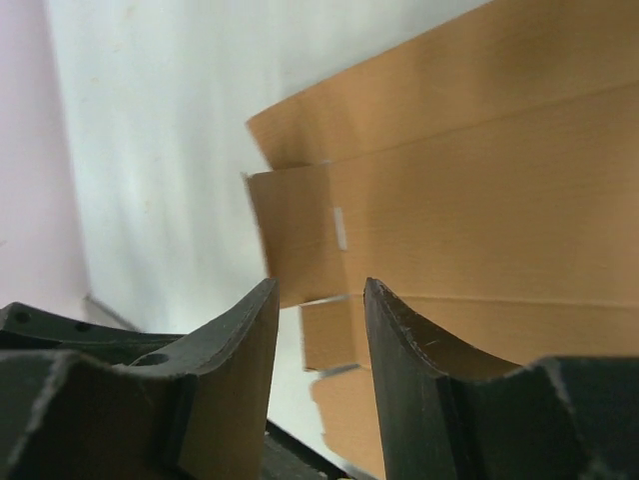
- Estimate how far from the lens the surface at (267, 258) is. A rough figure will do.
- In this image, the depth of the surface at (267, 258) is roughly 26 cm.
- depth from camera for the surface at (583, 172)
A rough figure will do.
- The camera sees the surface at (583, 172) at a depth of 17 cm.
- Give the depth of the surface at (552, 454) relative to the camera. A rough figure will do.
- Measured from the camera, the surface at (552, 454) is 3 cm away.
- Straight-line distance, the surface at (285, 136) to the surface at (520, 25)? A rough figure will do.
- The surface at (285, 136) and the surface at (520, 25) sit about 16 cm from each other.
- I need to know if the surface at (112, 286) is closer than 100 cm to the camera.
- Yes
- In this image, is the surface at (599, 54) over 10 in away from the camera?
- No
